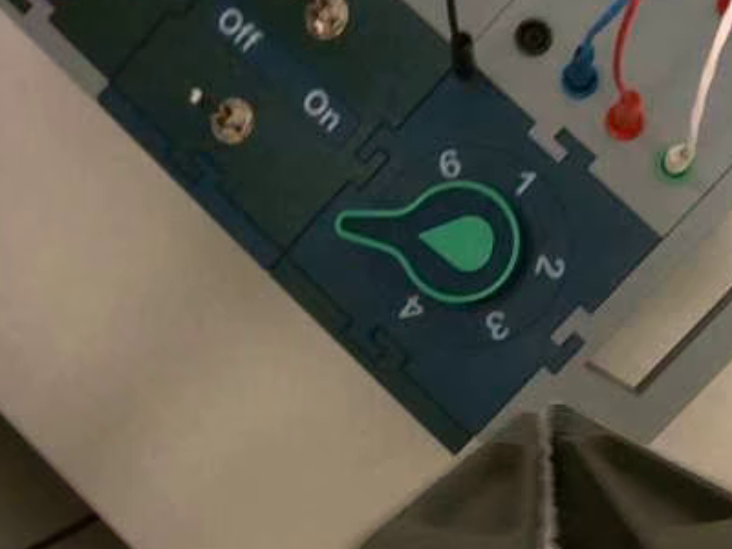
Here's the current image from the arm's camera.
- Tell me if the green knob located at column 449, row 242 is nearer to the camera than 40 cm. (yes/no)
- Yes
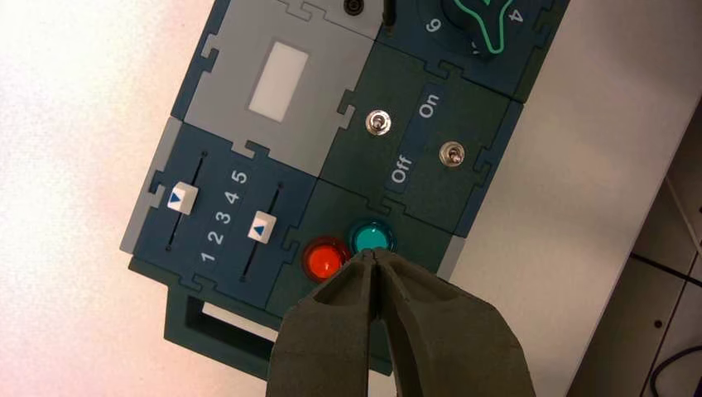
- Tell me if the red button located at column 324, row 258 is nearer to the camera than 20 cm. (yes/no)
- No
